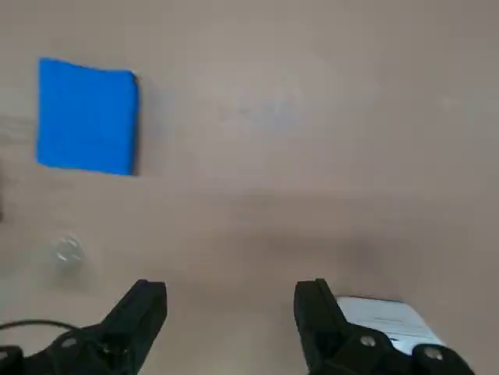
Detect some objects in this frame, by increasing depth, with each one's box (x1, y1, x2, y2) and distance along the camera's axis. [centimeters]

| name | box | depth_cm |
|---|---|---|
| blue folded cloth | [37, 58, 139, 175] | 52.7 |
| clear glass object | [52, 235, 84, 273] | 61.1 |

